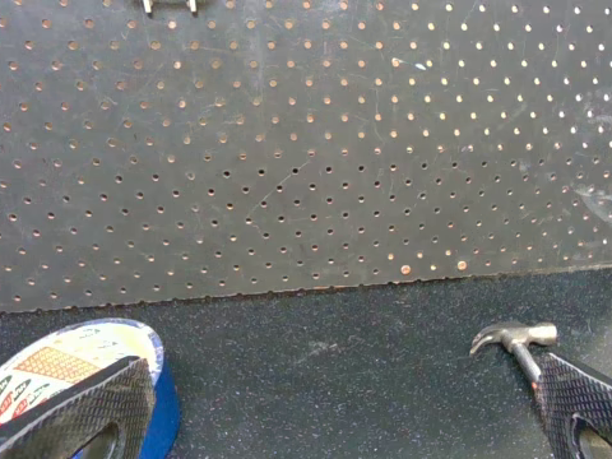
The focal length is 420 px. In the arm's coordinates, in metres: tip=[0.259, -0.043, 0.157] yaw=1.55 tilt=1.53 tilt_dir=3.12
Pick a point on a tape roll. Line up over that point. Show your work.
Tape roll: at (65, 356)
Spot straight below the gripper: below the image
Gap right in the image ≈ -0.161 m
Gap up in the image ≈ 0.097 m
Image right, in the arm's axes = (cos(yaw), sin(yaw)) = (cos(1.55), sin(1.55)) = (0.021, 1.000)
Image up, in the arm's axes = (-sin(yaw), cos(yaw)) = (-1.000, 0.021)
Move = gap right × image right + gap up × image up = -0.161 × (0.021, 1.000) + 0.097 × (-1.000, 0.021) = (-0.100, -0.159) m
Goal = tip + move = (0.259, -0.043) + (-0.100, -0.159) = (0.159, -0.202) m
Length of the move = √((-0.100)² + (-0.159)²) = 0.188 m
Lined up before moving (within 0.02 m)? 0.188 ≥ 0.02, so no
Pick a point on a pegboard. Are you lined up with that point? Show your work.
Pegboard: at (250, 147)
Spot straight below the gripper: below the image
Gap right in the image ≈ -0.074 m
Gap up in the image ≈ 0.226 m
Image right, in the arm's axes = (cos(yaw), sin(yaw)) = (cos(1.55), sin(1.55)) = (0.021, 1.000)
Image up, in the arm's axes = (-sin(yaw), cos(yaw)) = (-1.000, 0.021)
Move = gap right × image right + gap up × image up = -0.074 × (0.021, 1.000) + 0.226 × (-1.000, 0.021) = (-0.228, -0.069) m
Goal = tip + move = (0.259, -0.043) + (-0.228, -0.069) = (0.031, -0.112) m
Length of the move = √((-0.228)² + (-0.069)²) = 0.238 m
Lined up (within 0.02 m)? 0.238 ≥ 0.02, so no
